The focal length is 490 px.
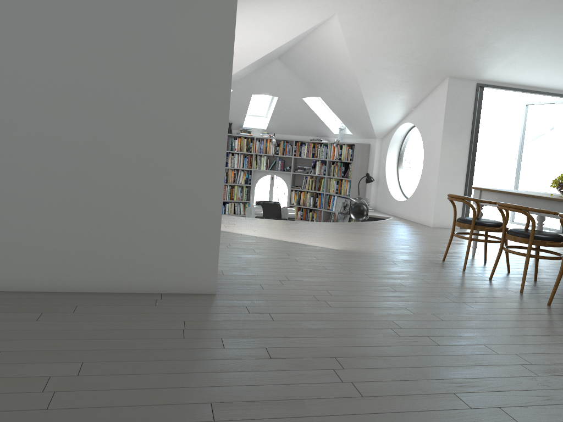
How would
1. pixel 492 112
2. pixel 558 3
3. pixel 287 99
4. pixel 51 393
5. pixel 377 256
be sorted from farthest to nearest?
pixel 492 112, pixel 287 99, pixel 558 3, pixel 377 256, pixel 51 393

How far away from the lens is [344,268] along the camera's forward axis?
4.45 m

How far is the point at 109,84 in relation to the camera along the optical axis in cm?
305

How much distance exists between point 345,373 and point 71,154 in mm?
2084

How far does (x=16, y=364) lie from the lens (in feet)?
6.87

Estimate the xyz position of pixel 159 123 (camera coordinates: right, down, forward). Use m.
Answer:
(-0.79, -0.47, 3.14)

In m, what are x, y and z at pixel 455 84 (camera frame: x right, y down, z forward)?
(2.80, -1.80, 7.85)

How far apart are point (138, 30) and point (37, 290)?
5.78 ft

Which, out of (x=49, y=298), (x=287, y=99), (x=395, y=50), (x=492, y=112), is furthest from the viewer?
(x=492, y=112)

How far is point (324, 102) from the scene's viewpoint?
10.8 metres

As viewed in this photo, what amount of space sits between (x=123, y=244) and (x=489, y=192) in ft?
13.2

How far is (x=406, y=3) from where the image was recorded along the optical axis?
616 centimetres

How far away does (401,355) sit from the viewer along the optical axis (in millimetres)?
2538

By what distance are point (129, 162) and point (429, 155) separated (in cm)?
621

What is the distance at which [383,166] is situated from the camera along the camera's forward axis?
9946 millimetres

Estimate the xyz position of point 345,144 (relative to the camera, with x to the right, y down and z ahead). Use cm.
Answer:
(140, -113, 1065)

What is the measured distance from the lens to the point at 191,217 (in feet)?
10.7

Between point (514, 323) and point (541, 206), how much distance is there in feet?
6.09

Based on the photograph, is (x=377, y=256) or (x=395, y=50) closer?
(x=377, y=256)

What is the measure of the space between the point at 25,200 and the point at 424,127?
6.91m

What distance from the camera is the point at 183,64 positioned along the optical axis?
3.14m

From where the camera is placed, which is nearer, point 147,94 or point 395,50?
point 147,94

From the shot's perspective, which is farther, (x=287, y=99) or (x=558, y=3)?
(x=287, y=99)
